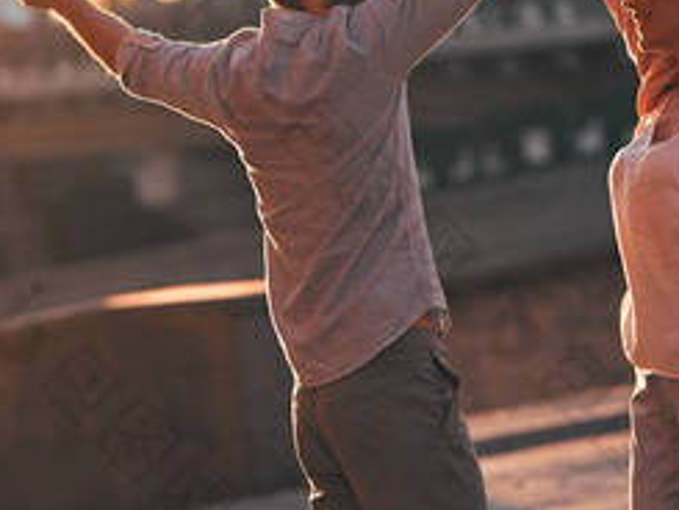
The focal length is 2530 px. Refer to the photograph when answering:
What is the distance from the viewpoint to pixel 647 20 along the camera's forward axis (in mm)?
4680

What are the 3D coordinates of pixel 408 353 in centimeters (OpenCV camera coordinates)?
(12, 17, 437)

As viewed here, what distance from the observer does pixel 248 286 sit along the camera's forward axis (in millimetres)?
12003

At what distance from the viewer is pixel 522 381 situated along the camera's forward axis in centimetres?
1573

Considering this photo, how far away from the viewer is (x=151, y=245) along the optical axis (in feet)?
195

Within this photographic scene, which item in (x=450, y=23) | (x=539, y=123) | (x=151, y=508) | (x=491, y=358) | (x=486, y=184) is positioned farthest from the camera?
(x=539, y=123)

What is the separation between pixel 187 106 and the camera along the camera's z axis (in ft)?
14.9

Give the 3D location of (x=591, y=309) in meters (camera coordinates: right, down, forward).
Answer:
(1.57, 0.34, 15.73)

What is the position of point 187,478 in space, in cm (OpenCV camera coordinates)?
(-72, 105, 1195)

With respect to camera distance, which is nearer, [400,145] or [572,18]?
[400,145]

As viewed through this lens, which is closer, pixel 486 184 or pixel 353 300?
pixel 353 300

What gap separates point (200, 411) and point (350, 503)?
7.37 metres

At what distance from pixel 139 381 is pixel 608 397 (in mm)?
2841

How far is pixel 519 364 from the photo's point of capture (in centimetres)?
1577

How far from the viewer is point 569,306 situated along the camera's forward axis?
15.9 meters

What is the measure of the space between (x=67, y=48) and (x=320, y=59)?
49.9m

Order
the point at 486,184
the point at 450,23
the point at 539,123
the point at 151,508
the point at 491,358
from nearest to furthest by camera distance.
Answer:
the point at 450,23
the point at 151,508
the point at 491,358
the point at 486,184
the point at 539,123

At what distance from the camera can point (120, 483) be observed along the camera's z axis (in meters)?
12.5

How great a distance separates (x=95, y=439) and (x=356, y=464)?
27.2 feet

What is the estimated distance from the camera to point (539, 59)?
60970mm

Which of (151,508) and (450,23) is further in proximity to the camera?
(151,508)

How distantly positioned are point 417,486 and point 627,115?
61.6 meters

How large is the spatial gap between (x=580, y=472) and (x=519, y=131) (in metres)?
56.4
